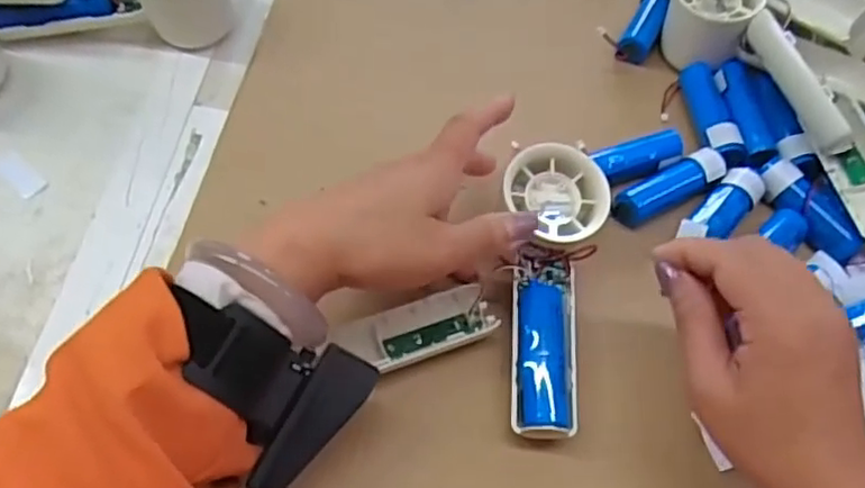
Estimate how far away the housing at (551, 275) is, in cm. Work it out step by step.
Endpoints: (557, 143), (557, 438)
Physical size ≈ 15.5 cm
Apparent size = 438 - 143 = 295 px
Focal length ≈ 720 px
Distance = focal length · physical size / apparent size = 720 · 15.5 / 295 = 37.8 cm
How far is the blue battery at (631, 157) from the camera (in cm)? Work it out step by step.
Endpoints: (600, 168), (683, 142)
Physical size ≈ 5.4 cm
Apparent size = √((683 - 600)² + (168 - 142)²) = 87 px
Distance = focal length · physical size / apparent size = 720 · 5.4 / 87 = 44.7 cm
